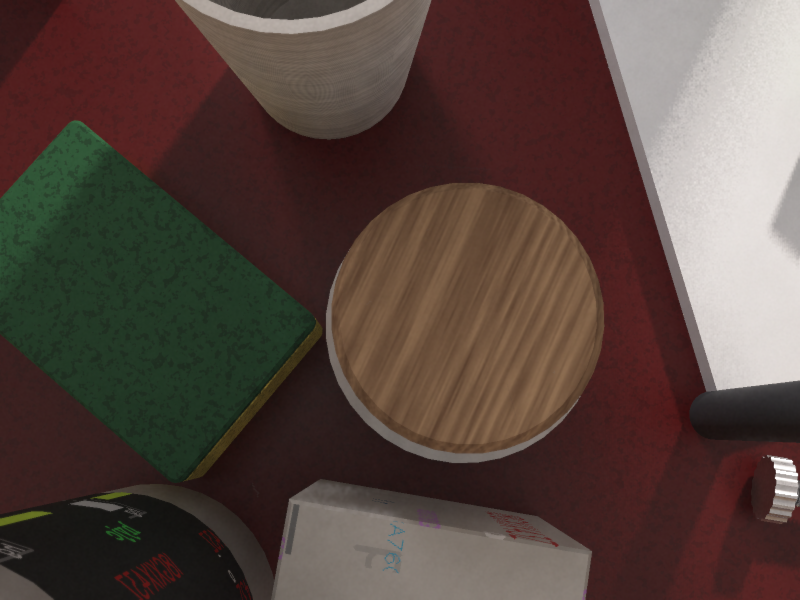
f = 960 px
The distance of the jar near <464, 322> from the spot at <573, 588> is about 62mm.
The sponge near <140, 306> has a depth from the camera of 267mm.
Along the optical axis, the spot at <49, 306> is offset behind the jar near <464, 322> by 64mm.
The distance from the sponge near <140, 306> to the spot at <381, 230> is 94mm.
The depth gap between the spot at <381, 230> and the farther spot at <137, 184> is 66mm.
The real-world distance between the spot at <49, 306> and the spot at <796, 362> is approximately 218mm.
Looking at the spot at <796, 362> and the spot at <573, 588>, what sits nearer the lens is the spot at <573, 588>.
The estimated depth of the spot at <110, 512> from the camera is 210mm.
